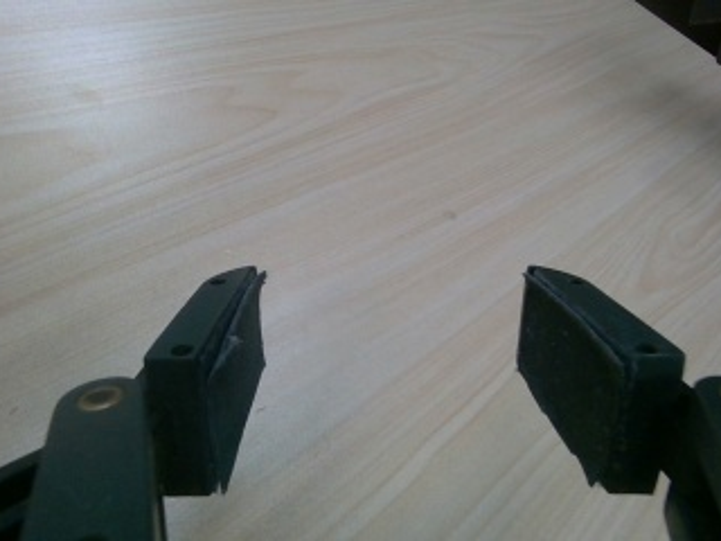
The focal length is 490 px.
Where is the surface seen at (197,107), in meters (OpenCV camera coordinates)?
(-0.073, -0.073, 0.216)

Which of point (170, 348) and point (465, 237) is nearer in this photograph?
point (170, 348)

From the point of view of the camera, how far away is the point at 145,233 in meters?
0.172

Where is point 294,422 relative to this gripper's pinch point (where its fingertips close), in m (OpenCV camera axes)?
(-0.027, 0.040, 0.038)

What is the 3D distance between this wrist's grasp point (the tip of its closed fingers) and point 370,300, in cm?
7.2

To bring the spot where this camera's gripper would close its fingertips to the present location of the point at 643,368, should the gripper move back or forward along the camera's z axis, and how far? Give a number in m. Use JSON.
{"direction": "back", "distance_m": 0.045}

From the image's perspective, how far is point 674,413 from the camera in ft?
0.230

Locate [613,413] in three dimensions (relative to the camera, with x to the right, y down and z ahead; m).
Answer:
(0.037, 0.021, 0.072)

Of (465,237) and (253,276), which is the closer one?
(253,276)

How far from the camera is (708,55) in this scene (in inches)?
17.51

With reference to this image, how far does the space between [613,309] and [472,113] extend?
21.9 centimetres

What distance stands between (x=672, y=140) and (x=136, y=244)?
34.2 cm

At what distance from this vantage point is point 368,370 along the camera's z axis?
0.169 metres

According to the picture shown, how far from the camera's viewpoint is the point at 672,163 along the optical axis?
0.317 meters

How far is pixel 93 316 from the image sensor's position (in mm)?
150

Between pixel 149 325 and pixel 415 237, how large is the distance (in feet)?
0.368

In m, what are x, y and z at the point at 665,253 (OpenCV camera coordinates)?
(0.160, -0.009, 0.260)

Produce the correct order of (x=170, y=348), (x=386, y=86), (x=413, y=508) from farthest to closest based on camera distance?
(x=386, y=86), (x=413, y=508), (x=170, y=348)

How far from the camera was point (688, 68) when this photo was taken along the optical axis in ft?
1.371

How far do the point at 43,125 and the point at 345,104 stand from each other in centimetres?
13.5

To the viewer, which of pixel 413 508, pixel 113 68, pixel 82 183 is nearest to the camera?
pixel 413 508

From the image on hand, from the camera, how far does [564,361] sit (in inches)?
3.35

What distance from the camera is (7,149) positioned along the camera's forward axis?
17.4cm

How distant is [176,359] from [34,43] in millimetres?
214

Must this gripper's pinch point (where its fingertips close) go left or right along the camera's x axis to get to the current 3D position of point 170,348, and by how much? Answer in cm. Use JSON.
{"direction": "left", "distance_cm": 3.4}

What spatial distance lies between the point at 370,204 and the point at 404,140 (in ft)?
0.169

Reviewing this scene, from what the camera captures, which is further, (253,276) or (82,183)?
(82,183)
